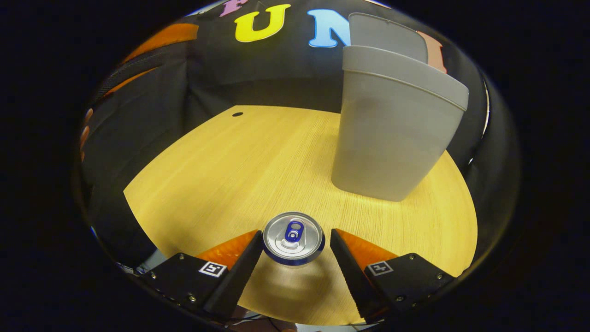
- How far back from the lens is pixel (190, 142), in mm?
- 436mm
- Say the depth of pixel (211, 184). I need it in mm.
- 294mm
- Okay, how far behind pixel (329, 228) does pixel (285, 65) sit, in mm?
- 255mm
- In terms of distance to the camera, which is greater: pixel (265, 262) or pixel (272, 135)?
- pixel (272, 135)
- So how far away from us is pixel (356, 174) in this picture, in mm?
- 244mm
- Now find how far pixel (285, 65) is from pixel (211, 184). I need it in mm.
- 603mm
- How far do you reckon pixel (272, 135) is from pixel (356, 174), in mm?
- 298mm
